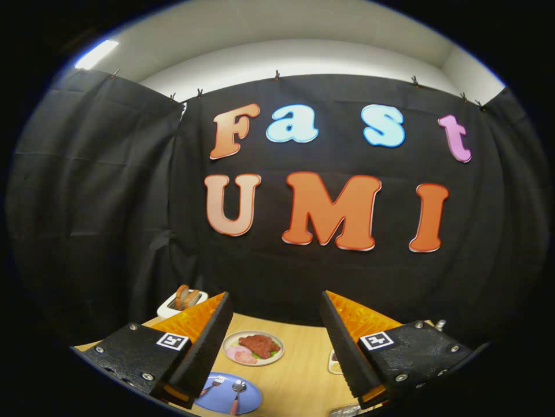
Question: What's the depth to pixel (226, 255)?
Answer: 83.4cm.

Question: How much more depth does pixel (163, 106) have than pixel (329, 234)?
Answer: 11.3cm.

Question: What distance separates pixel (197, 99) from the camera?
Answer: 84.7cm.

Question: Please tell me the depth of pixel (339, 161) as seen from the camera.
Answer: 63.8cm.

